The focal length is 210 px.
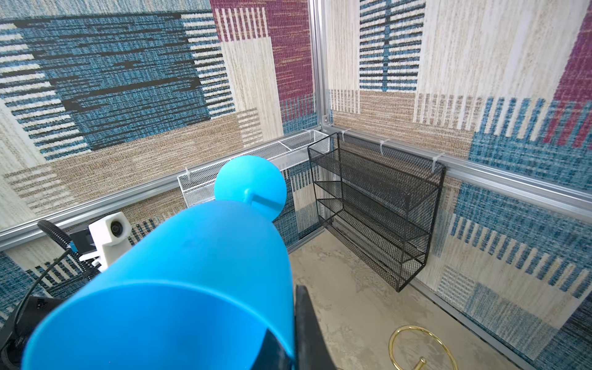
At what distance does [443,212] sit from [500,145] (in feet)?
0.631

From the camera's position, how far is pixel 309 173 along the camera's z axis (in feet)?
2.657

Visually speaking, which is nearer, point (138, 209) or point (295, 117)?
point (138, 209)

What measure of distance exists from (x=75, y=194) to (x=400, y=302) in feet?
2.761

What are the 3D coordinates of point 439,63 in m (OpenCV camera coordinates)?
(0.284, -0.214, 0.402)

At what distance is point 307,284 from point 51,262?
0.643 meters

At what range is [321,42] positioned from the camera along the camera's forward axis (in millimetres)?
620

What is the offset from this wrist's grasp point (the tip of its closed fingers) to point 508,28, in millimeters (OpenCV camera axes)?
(326, -268, 219)

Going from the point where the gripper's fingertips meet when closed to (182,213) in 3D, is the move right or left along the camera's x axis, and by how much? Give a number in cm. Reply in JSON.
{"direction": "left", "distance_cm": 4.7}

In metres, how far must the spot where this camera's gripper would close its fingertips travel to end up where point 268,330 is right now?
0.027

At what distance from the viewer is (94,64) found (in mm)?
404

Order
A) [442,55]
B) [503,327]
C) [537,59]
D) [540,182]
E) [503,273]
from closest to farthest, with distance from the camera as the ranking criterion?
[537,59]
[540,182]
[442,55]
[503,273]
[503,327]

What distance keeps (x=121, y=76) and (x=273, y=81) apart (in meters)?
0.356

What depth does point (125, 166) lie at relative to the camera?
487 mm

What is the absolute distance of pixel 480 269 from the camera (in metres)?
0.487

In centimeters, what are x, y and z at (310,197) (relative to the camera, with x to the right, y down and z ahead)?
(7.2, 5.9, 85.4)

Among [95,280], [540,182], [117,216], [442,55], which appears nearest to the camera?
[95,280]

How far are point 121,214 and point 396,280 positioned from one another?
604 millimetres

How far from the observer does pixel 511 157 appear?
369mm

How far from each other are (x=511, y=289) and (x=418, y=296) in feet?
0.664

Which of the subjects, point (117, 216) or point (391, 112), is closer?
point (117, 216)

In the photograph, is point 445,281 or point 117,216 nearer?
point 117,216

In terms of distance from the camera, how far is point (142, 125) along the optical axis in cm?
47.8

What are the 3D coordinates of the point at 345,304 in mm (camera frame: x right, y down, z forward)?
(153, 329, 603)

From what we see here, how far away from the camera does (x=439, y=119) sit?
44.1cm

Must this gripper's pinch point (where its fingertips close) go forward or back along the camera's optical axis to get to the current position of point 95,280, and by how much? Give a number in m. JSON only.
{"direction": "back", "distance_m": 0.032}

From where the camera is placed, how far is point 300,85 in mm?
663
